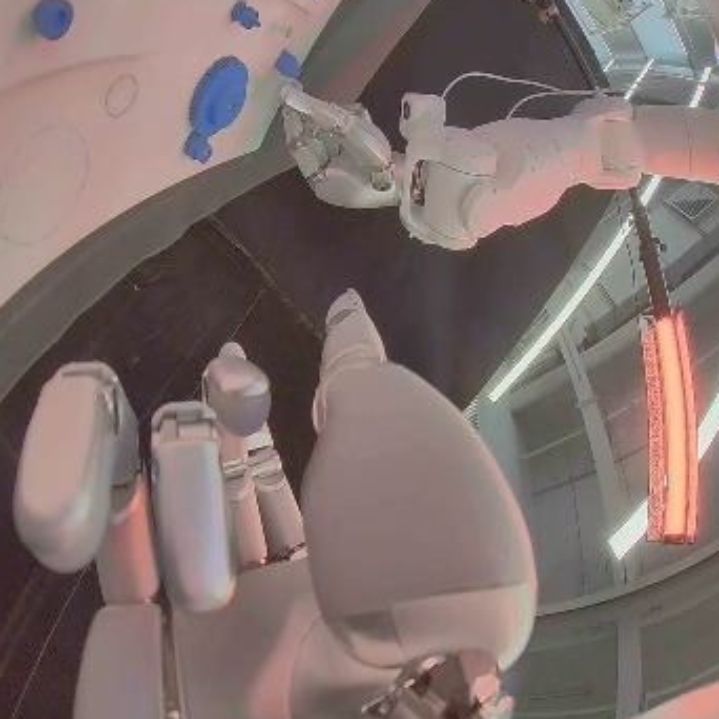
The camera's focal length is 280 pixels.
### what's the real distance the spot at (282, 347) to the spot at (495, 280)
Tell me briefly.
Looks like 92 cm.

### What is the depth value of the spot at (213, 265)? Tell me briefly.
Close to 98 cm.

### How far is the spot at (553, 396) away from the spot at (406, 341)? Answer in a sentence.
The distance is about 223 cm.

